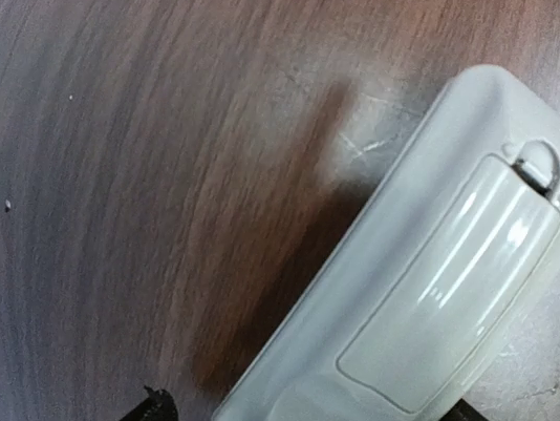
Prompt: Now find how far the spot at pixel <362, 392> is from the remote control at <429, 285>.
(A) 17 mm (B) 43 mm (C) 11 mm (D) 27 mm
Response: D

Prompt: What's the distance from my viewpoint to the spot at pixel <44, 75>?
(A) 108 mm (B) 165 mm
Response: A

Prompt: Which lies at a shorter distance from the camera: the spot at pixel <166, 304> or the spot at pixel <362, 392>?
(A) the spot at pixel <166, 304> (B) the spot at pixel <362, 392>
Response: B

